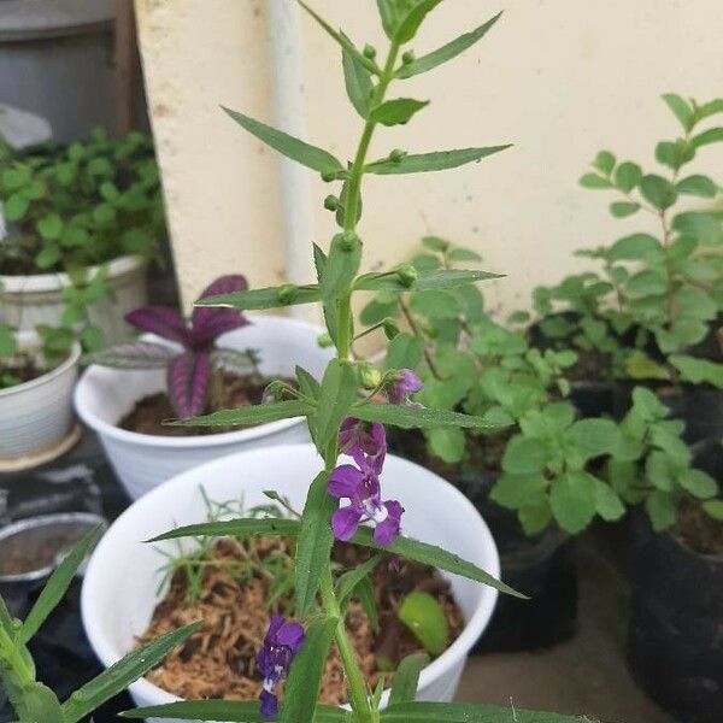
The depth of the small green plant in pot at (510, 458) is 90.8 centimeters.
Pixel (121, 71) and the white plastic pot at (200, 448) differ in depth, and the closer of them is the white plastic pot at (200, 448).
The camera is separated from the black plastic nursery pot at (517, 565) by 101.1 centimeters.
From the viewpoint of this photo, pixel (346, 497) is 65.0 centimeters away.
Seen from the camera, pixel (505, 227) lies at a depth of 109.9 centimeters.
As far as I can tell, pixel (559, 589) is 103.9 centimeters from the camera.
